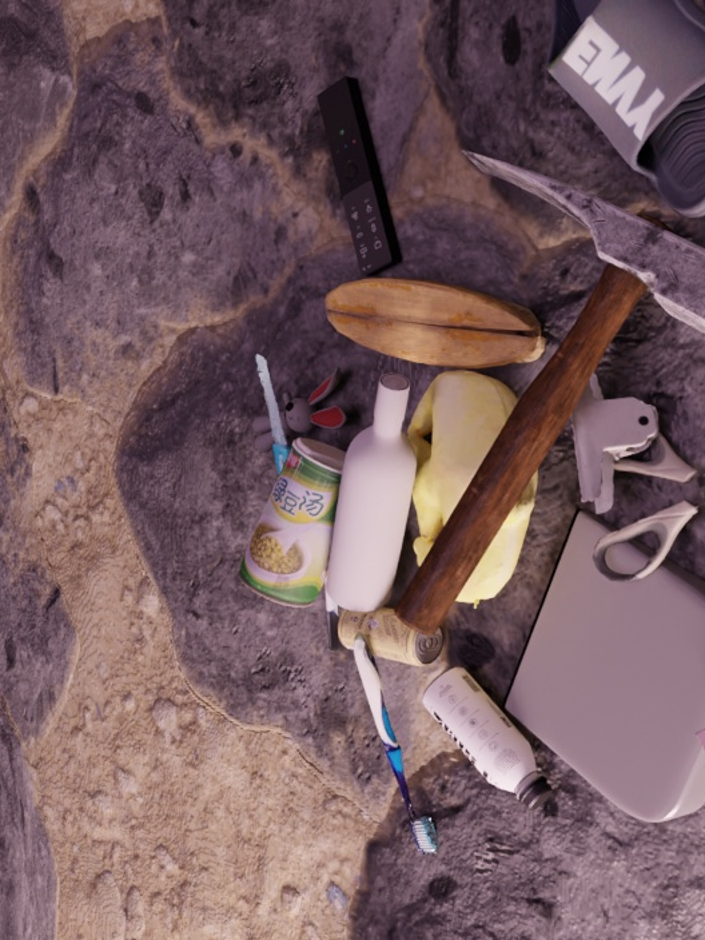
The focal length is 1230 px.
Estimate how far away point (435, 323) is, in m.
0.868
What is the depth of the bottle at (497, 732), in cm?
89.0
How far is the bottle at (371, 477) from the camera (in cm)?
89.6
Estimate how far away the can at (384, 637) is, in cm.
94.6
